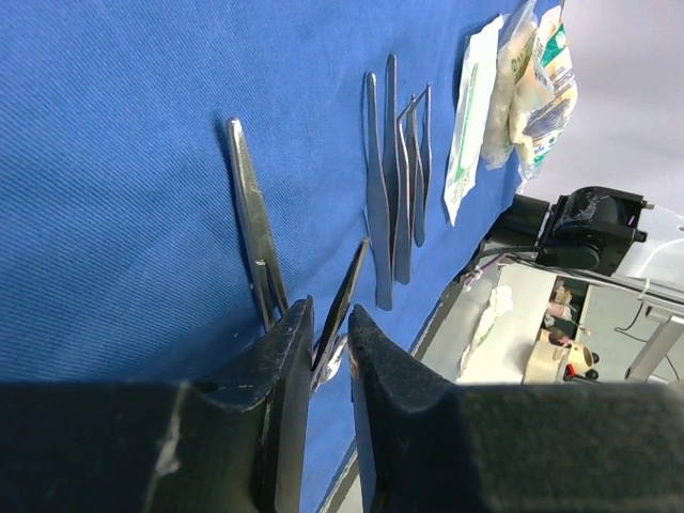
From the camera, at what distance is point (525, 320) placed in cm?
272.7

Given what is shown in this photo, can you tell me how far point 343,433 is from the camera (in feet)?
0.854

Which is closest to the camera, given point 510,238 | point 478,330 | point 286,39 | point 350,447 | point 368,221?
point 286,39

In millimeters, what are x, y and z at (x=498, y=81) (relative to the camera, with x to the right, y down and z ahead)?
(116, -125, 293)

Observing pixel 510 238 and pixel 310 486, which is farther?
pixel 510 238

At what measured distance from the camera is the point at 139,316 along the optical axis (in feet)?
0.321

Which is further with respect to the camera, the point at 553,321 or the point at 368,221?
the point at 553,321

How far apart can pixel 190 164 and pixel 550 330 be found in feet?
10.338

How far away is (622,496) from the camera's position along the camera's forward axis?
2.9 cm

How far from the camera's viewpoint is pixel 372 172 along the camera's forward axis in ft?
0.581

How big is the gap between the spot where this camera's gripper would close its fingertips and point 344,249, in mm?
43

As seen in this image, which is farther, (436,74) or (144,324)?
(436,74)

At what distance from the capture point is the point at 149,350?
0.339ft

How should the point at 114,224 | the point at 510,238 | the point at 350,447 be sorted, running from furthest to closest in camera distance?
the point at 510,238, the point at 350,447, the point at 114,224

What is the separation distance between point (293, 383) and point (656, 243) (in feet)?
1.454

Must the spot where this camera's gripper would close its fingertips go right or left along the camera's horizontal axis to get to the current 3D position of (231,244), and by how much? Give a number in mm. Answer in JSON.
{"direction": "left", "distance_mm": 27}

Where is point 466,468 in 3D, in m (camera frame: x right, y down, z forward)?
(0.010, 0.015, 0.030)

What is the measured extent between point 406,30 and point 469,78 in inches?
3.64

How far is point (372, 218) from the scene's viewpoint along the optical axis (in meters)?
0.197

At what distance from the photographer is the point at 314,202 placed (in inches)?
5.89

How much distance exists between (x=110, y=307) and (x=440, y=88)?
19.4 centimetres

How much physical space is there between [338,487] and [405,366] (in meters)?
0.271

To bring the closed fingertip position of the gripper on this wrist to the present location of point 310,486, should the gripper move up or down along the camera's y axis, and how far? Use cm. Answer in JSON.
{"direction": "down", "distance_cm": 11.0}

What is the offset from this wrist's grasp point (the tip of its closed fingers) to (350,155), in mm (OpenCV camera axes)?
(8, -59, 12)

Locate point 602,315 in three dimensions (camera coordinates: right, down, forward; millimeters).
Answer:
(1845, 390, 2856)

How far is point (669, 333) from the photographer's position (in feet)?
2.457

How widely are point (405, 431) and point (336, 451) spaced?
0.233 m
